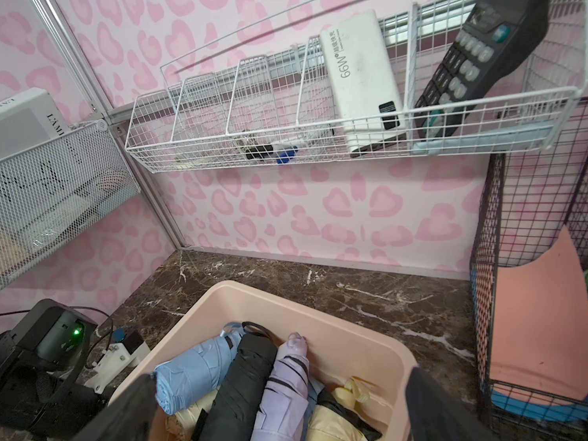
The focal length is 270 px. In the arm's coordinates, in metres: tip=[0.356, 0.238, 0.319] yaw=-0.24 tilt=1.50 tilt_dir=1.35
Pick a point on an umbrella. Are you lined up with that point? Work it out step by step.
Umbrella: pixel (276, 434)
Going straight down, the gripper lands: below the image
Gap right in the image ≈ -0.060 m
Gap up in the image ≈ 0.087 m
Image right, in the arm's axes = (cos(yaw), sin(yaw)) = (cos(-0.24), sin(-0.24)) = (0.971, -0.238)
Image up, in the arm's axes = (-sin(yaw), cos(yaw)) = (0.238, 0.971)
Move = gap right × image right + gap up × image up = -0.060 × (0.971, -0.238) + 0.087 × (0.238, 0.971) = (-0.038, 0.099) m
New position = tip + move = (0.356, 0.238) + (-0.038, 0.099) = (0.318, 0.337) m
Length of the move = √((-0.038)² + 0.099²) = 0.106 m
Lined up (within 0.02 m)? 0.106 ≥ 0.02, so no
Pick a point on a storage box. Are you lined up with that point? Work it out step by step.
Storage box: pixel (350, 350)
Going straight down, the gripper lands: below the image
Gap right in the image ≈ 0.036 m
Gap up in the image ≈ 0.148 m
Image right, in the arm's axes = (cos(yaw), sin(yaw)) = (cos(-0.24), sin(-0.24)) = (0.971, -0.238)
Image up, in the arm's axes = (-sin(yaw), cos(yaw)) = (0.238, 0.971)
Move = gap right × image right + gap up × image up = 0.036 × (0.971, -0.238) + 0.148 × (0.238, 0.971) = (0.070, 0.135) m
New position = tip + move = (0.356, 0.238) + (0.070, 0.135) = (0.426, 0.373) m
Length of the move = √(0.070² + 0.135²) = 0.152 m
Lined up (within 0.02 m)? 0.152 ≥ 0.02, so no
